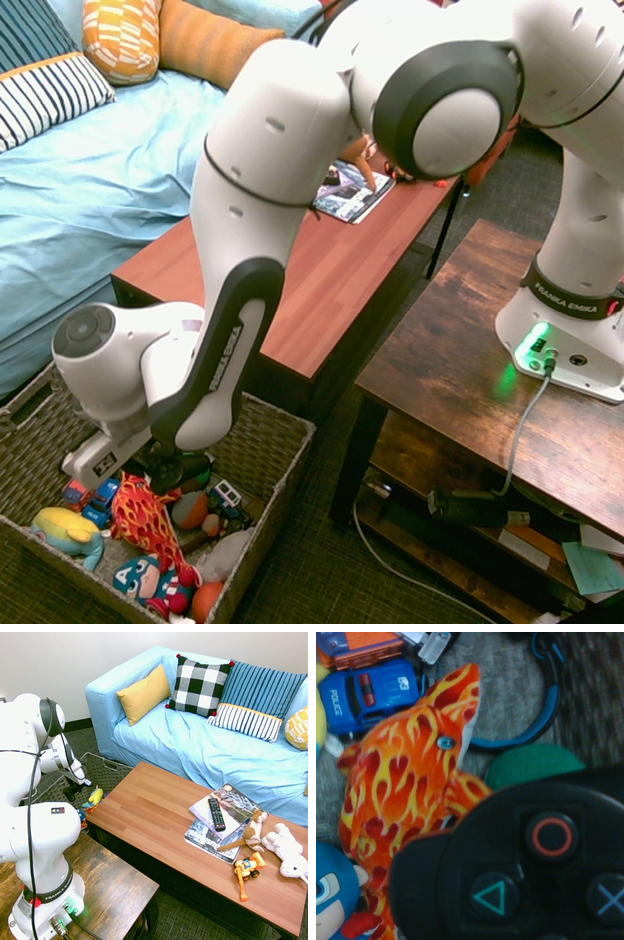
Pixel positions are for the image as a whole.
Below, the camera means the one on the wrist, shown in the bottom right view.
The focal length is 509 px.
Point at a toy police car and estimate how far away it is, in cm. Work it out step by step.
Position in the image: (368, 695)
Edges: (326, 708), (418, 689)
Apparent span = √((418 - 326)² + (708 - 689)²) = 94 px
Real span ≈ 9.1 cm
Distance from the camera = focal length × real span / apparent span = 509 × 9.1 / 94 = 49.3 cm
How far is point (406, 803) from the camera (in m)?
0.457
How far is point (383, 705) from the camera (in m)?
0.485
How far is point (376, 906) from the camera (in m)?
0.477
